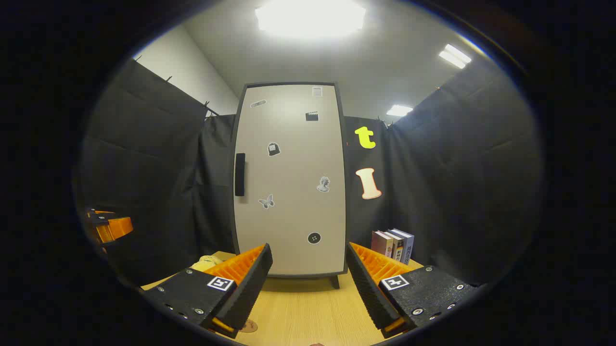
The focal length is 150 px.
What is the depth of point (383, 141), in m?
1.204
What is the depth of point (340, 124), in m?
0.498
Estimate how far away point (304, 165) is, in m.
0.476
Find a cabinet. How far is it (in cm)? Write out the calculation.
Location: (291, 180)
Edge pixels: (234, 180), (344, 178)
Size in the image = sqrt((344 - 234)^2 + (180 - 178)^2) = 110 px
Physical size: about 35.0 cm
Depth = focal length * physical size / size in the image = 150 * 35.0 / 110 = 47.7 cm
